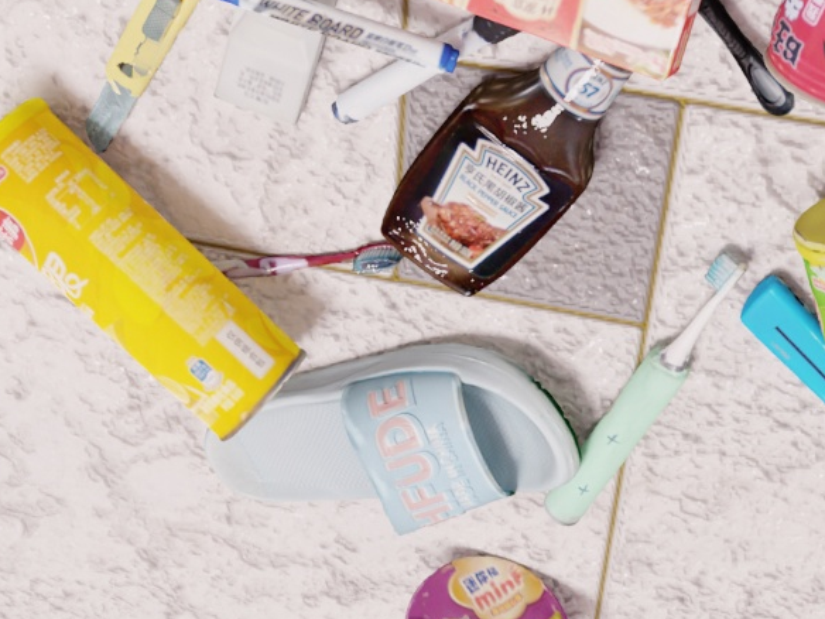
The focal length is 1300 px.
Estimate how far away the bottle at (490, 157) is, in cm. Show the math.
Edges: (592, 59), (426, 273)
Real size ≈ 14.1 cm
Size in the image = √((592 - 426)² + (273 - 59)²) = 271 px
Depth = focal length · real size / size in the image = 1300 · 14.1 / 271 = 67.6 cm
